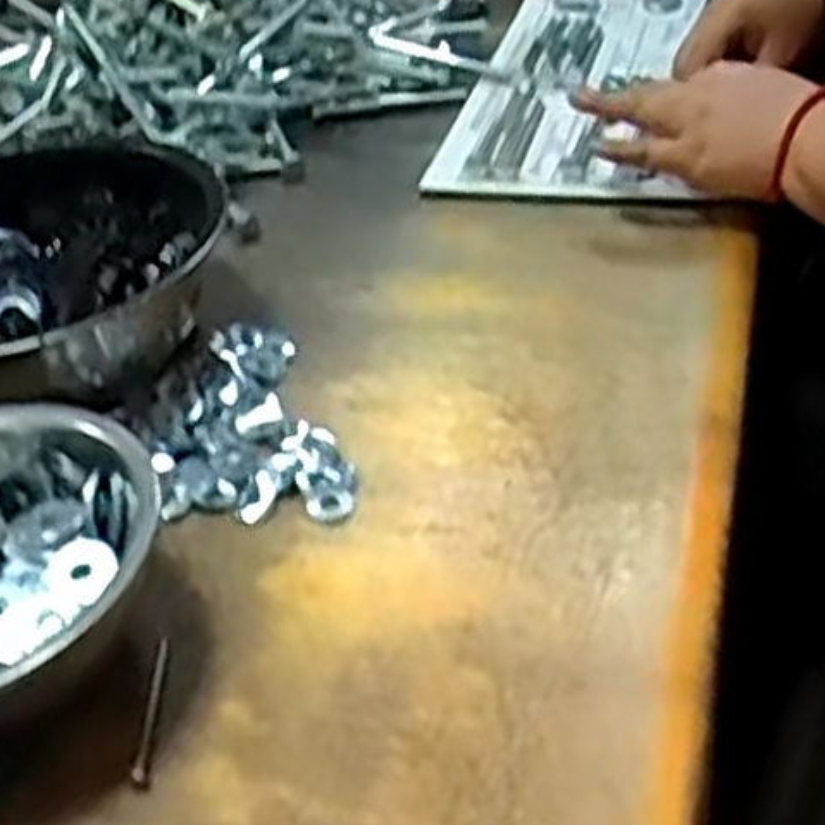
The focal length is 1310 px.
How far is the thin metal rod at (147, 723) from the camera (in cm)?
53.4
